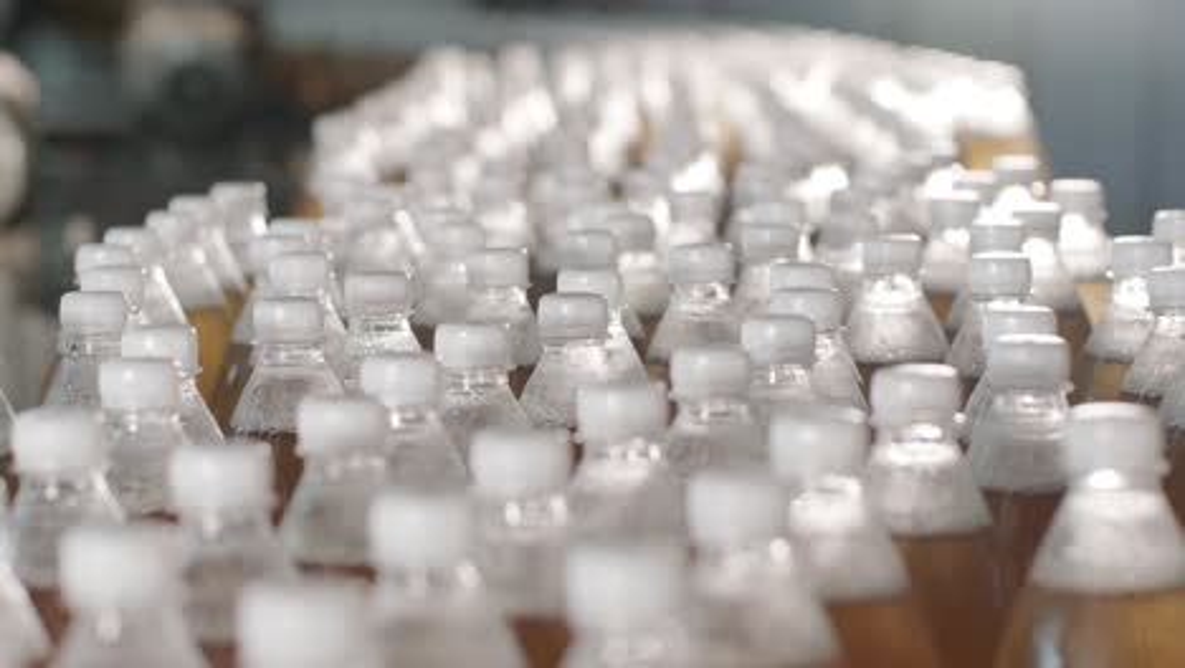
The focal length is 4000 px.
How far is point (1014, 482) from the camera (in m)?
1.353
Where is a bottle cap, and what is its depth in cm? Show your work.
Location: (120, 568)
Edges: (59, 568), (178, 565)
Size in pixels = sqrt((178 - 59)**2 + (568 - 565)**2) = 119 px
True size ~ 3.1 cm
Depth = focal length * true size / size in pixels = 4000 * 3.1 / 119 = 104.2 cm
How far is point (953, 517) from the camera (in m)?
1.288
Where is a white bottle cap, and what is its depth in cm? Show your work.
Location: (624, 585)
Edges: (565, 590), (684, 575)
Size in pixels = sqrt((684 - 565)**2 + (590 - 575)**2) = 120 px
True size ~ 3.0 cm
Depth = focal length * true size / size in pixels = 4000 * 3.0 / 120 = 100.0 cm
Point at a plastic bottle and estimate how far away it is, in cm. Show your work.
Location: (1021, 446)
Edges: (1009, 600), (1029, 335)
Size in pixels = sqrt((1029 - 1009)**2 + (600 - 335)**2) = 266 px
True size ~ 9.0 cm
Depth = focal length * true size / size in pixels = 4000 * 9.0 / 266 = 135.3 cm
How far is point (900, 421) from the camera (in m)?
1.244
